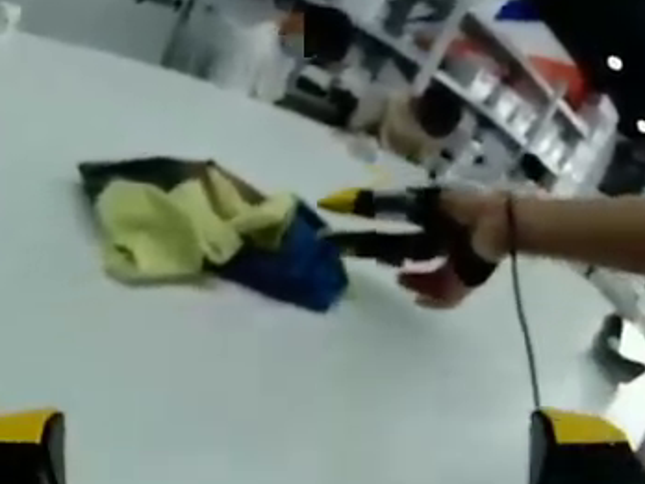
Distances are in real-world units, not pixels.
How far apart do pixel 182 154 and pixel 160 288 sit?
0.292 metres

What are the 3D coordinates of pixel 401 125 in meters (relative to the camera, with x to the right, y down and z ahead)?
(0.395, -0.577, 1.872)

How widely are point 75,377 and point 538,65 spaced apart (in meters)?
4.712

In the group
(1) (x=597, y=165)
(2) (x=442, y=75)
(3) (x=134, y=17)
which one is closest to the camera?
(3) (x=134, y=17)

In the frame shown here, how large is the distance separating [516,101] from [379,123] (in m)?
1.871

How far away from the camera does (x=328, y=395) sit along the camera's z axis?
0.902 feet

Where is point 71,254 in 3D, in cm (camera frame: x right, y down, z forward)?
(-19.0, 1.0, 25.6)

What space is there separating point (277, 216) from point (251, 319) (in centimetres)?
9.9

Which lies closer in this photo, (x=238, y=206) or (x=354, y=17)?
(x=238, y=206)

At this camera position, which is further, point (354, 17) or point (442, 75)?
point (442, 75)

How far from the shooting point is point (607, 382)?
1.946ft

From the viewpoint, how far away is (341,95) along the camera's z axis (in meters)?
2.494

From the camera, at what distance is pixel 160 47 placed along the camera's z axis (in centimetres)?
227.7

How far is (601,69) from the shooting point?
367.7cm

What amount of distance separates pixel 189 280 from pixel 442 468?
252 millimetres

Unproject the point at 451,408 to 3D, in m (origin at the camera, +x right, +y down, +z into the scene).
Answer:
(0.121, 0.153, 0.328)

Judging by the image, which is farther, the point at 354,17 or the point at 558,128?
the point at 558,128

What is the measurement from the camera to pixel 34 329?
18.9 centimetres

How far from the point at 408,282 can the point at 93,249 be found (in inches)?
11.84

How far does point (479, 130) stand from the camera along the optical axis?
3642 mm

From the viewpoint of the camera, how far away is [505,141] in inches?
148.63

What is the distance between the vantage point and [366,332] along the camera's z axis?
1.217ft

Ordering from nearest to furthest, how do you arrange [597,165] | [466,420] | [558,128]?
1. [466,420]
2. [558,128]
3. [597,165]
